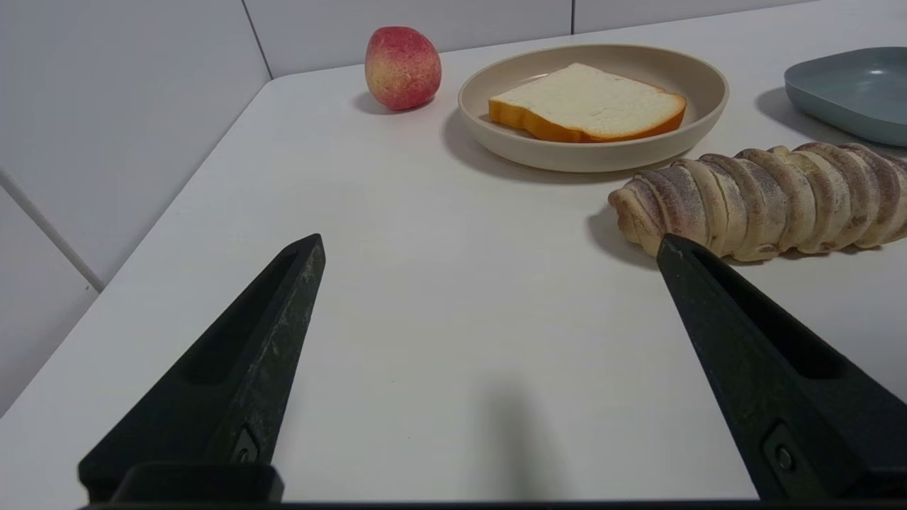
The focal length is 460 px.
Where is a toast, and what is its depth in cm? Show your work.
Pixel: (587, 104)
Endpoints: (488, 102), (686, 102)
Span in the image = 686 - 488 = 198 px
Real span: about 15.4 cm
Distance from the camera = focal length * real span / span in the image = 460 * 15.4 / 198 = 35.8 cm
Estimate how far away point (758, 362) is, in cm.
8.0
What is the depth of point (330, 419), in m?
0.207
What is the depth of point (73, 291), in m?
0.289
